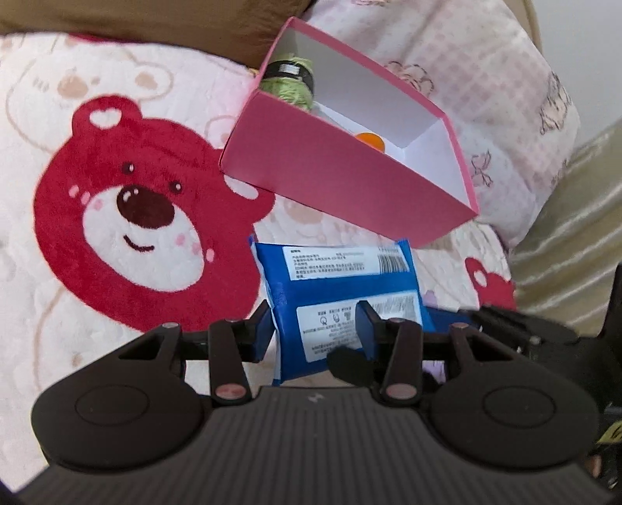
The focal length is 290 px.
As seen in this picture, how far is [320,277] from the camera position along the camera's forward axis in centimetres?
15.5

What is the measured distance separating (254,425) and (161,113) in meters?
0.31

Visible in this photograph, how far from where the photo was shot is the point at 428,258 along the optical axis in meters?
0.39

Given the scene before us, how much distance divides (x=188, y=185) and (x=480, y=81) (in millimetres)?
478

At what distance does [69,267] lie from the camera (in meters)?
0.16

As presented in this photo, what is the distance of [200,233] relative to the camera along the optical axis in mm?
236

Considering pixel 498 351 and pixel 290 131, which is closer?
pixel 498 351

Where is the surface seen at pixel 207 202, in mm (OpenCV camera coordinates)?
(-98, -34, 252)

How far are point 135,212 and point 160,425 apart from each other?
21.0cm

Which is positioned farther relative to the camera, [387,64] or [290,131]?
[387,64]

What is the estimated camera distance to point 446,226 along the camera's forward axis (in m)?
0.33

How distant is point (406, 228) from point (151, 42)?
1.420 ft

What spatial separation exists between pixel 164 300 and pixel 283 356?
0.378ft

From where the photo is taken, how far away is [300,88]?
0.28 metres

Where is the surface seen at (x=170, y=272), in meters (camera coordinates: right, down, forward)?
(-0.112, 0.026, 0.206)

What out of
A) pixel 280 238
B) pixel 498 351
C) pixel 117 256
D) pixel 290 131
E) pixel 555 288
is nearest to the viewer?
pixel 498 351

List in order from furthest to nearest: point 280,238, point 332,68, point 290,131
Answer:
point 332,68
point 280,238
point 290,131

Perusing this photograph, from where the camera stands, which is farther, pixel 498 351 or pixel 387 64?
pixel 387 64

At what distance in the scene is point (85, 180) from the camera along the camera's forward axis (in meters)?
0.19

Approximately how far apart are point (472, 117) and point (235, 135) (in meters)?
0.42

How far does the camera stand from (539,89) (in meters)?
0.37

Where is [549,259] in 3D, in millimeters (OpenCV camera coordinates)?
(752, 63, 705)

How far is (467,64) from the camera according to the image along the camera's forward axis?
14.51 inches
